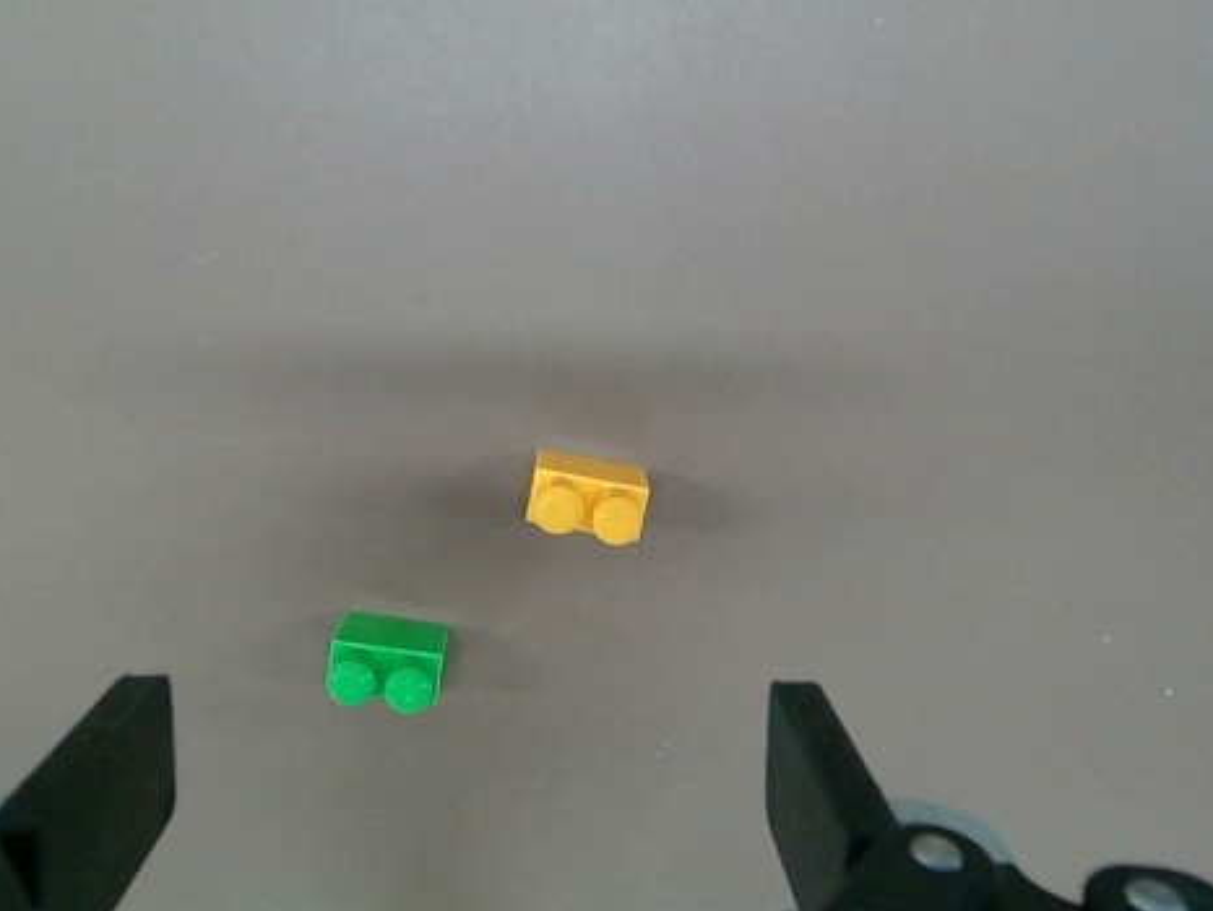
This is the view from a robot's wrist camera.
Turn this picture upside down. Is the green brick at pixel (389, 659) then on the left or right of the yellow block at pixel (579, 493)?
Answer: Right.
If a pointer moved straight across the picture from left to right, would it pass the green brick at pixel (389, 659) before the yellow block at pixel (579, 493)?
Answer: Yes.
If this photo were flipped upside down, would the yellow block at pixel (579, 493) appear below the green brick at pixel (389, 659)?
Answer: Yes.
